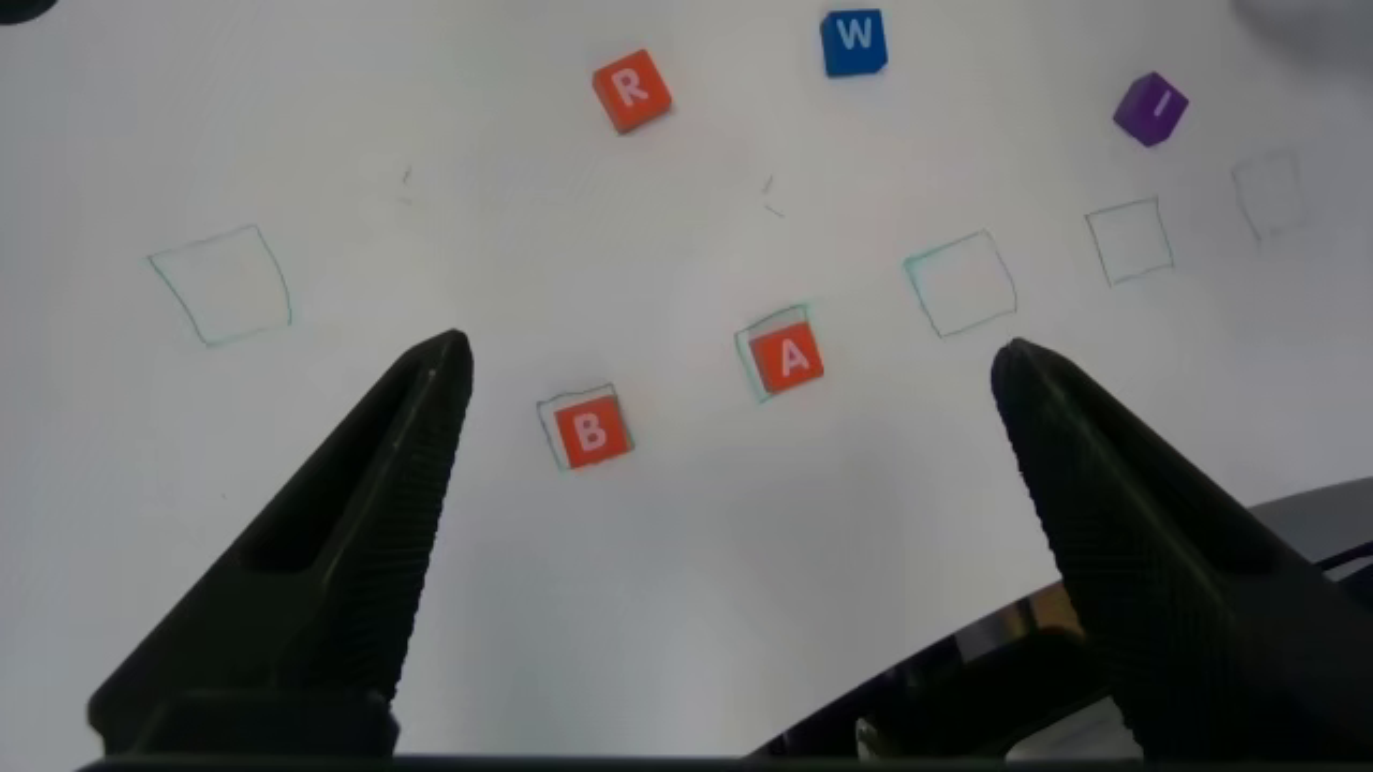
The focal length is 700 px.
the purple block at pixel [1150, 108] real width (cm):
3.5
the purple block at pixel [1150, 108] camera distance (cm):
40.2
